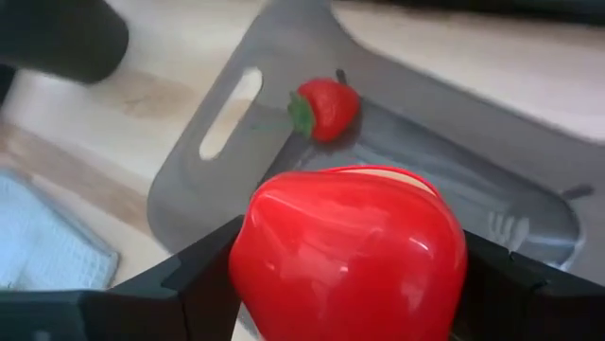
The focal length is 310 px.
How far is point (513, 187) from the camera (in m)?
0.17
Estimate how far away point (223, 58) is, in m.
0.26
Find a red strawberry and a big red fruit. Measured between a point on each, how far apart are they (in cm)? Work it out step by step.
Red strawberry: at (324, 104), depth ≈ 18.2 cm
Big red fruit: at (347, 260), depth ≈ 6.6 cm
Difference across the image ≈ 5.9 cm
Depth difference = 18.2 − 6.6 = 11.6 cm
Straight-line distance = √(difference across the image² + depth difference²) = √(5.9² + 11.6²) = 13.0 cm
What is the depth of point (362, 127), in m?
0.21
